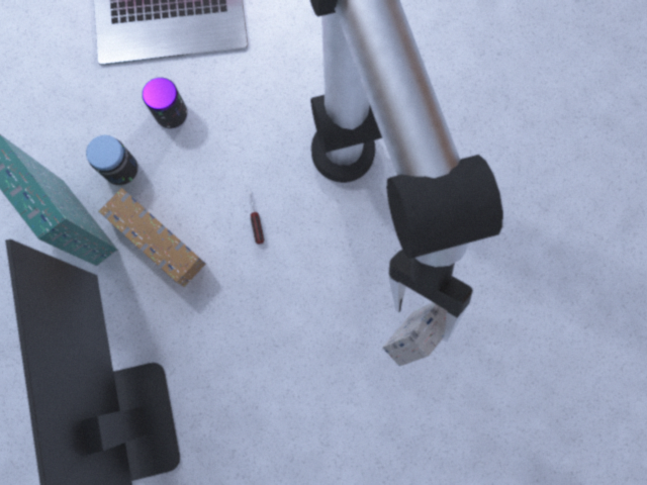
How far does the spot at column 106, row 274 lie from the point of view of this shot (metres)? -> Depth: 1.36 metres.
Where along the depth axis is the box @ column 44, row 201, counting from the camera (metres)? -> 1.10 metres.
What distance separates the can @ column 165, row 102 from the camera (metres)? -> 1.32 metres from the camera.
What's the distance from my viewpoint to the screwdriver @ column 256, row 224 (metres)? -> Around 1.37 metres.
For the log: distance between the screwdriver @ column 256, row 224 and the can @ column 165, row 102 (metres)? -> Around 0.31 metres.
The jar @ column 111, row 160 and the box @ column 44, row 201: distance (metres)? -> Approximately 0.22 metres.
